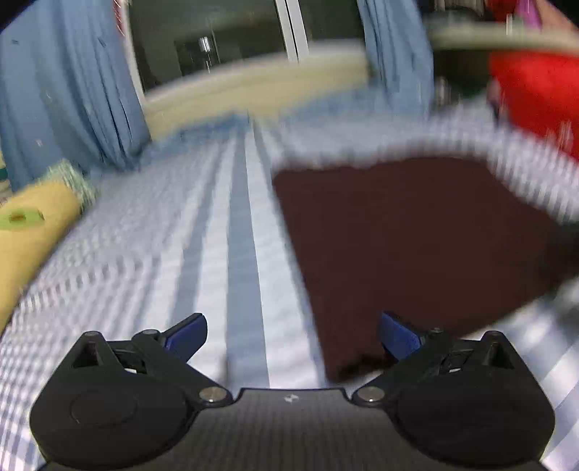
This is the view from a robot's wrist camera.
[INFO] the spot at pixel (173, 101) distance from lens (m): 1.04
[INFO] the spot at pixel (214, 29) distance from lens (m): 0.98
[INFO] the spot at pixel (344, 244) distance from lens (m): 0.26
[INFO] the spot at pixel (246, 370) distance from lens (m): 0.17
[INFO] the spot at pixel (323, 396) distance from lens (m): 0.06
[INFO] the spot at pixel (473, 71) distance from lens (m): 0.88
